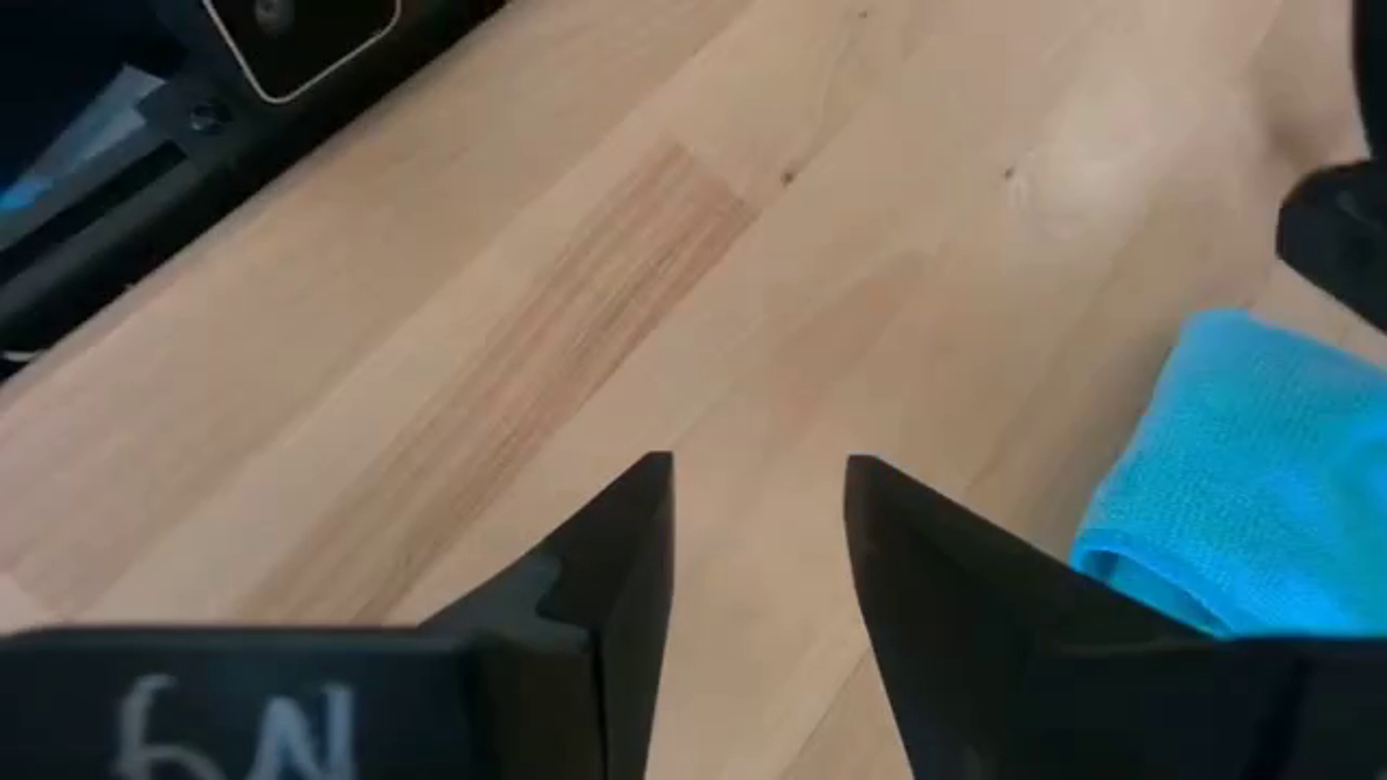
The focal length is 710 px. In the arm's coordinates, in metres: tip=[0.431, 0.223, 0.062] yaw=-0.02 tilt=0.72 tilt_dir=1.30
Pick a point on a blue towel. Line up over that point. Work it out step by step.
Blue towel: at (1234, 477)
Going straight down, the gripper lands at: (679, 555)
Offset right in the picture: about 0.135 m
Offset up in the picture: about 0.019 m
Picture right, in the arm's axes = (cos(yaw), sin(yaw)) = (cos(-0.02), sin(-0.02)) = (1.000, -0.020)
Picture up, in the arm's axes = (-sin(yaw), cos(yaw)) = (0.020, 1.000)
Move = offset right * picture right + offset up * picture up = 0.135 * (1.000, -0.020) + 0.019 * (0.020, 1.000) = (0.135, 0.016) m
Target = tip + move = (0.431, 0.223) + (0.135, 0.016) = (0.566, 0.239) m
Length of the move = sqrt(0.135^2 + 0.016^2) = 0.136 m
Lined up before the move (within 0.02 m)? 0.136 >= 0.02, so no
